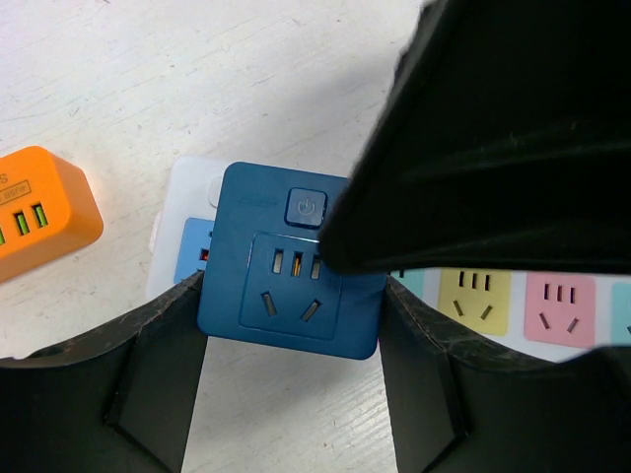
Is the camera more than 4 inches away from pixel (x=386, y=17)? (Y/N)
Y.
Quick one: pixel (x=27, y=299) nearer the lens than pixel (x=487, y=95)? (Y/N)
N.
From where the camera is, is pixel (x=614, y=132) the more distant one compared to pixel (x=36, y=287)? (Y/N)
N.
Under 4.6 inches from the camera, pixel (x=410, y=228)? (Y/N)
Y.
